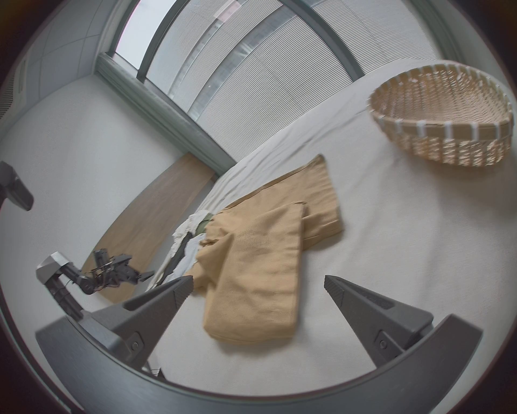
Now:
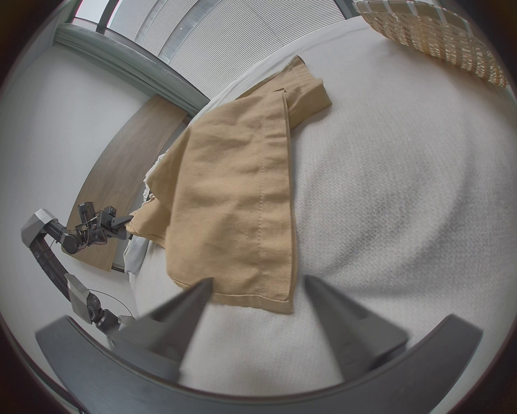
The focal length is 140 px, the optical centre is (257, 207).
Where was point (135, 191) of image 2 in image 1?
[161, 240]
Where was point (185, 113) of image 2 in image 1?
[213, 172]
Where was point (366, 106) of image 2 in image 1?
[365, 238]
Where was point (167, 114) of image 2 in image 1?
[197, 172]
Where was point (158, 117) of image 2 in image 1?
[189, 173]
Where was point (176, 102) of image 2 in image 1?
[206, 161]
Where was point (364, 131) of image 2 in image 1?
[359, 264]
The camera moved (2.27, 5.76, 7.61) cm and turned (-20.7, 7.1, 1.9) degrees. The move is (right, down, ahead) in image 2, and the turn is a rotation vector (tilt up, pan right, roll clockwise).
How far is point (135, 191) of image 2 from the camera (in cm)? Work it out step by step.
Same point in image 1: (161, 240)
Lens distortion: too large to triangulate
Depth ≈ 78.8 cm
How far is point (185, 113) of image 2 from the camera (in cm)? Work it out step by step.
Same point in image 1: (213, 172)
Lens distortion: too large to triangulate
Depth ≈ 113.4 cm
